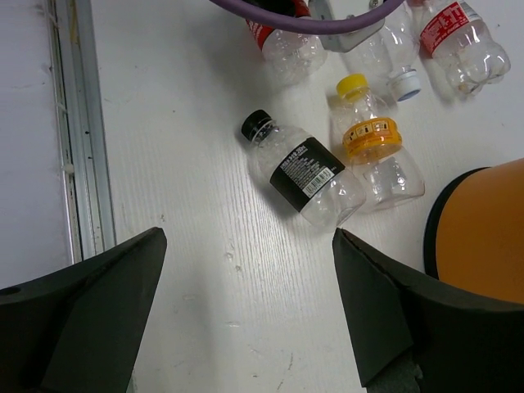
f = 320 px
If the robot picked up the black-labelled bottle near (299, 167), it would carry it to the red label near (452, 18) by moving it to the right in the frame.
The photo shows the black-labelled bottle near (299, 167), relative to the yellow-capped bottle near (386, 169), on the left.
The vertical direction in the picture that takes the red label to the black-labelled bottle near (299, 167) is down.
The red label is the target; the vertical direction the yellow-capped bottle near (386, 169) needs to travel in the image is up.
